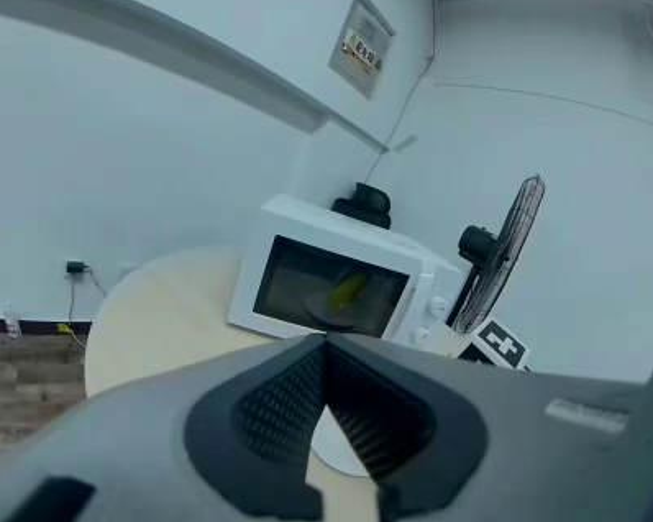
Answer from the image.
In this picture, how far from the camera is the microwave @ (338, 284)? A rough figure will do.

approximately 470 millimetres

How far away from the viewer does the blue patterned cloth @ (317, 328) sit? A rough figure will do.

not in frame

